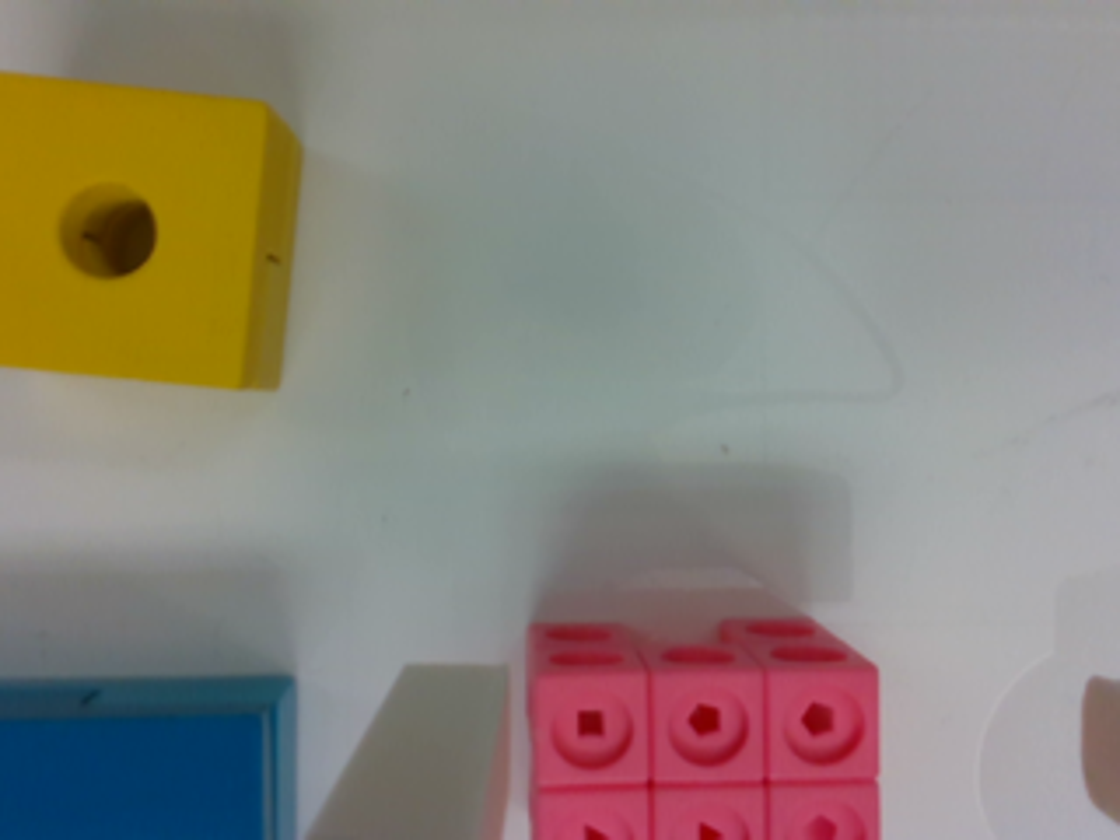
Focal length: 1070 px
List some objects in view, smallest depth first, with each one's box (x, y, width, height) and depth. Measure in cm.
1. pink linking cube block: [528, 640, 123, 148]; 17.3 cm
2. pink linking cube block: [721, 620, 157, 160]; 17.6 cm
3. pink linking cube block: [640, 644, 126, 140]; 17.6 cm
4. blue block: [0, 679, 294, 161]; 18.2 cm
5. yellow block with hole: [0, 74, 301, 314]; 19.8 cm
6. pink linking cube block: [528, 623, 106, 25]; 20.4 cm

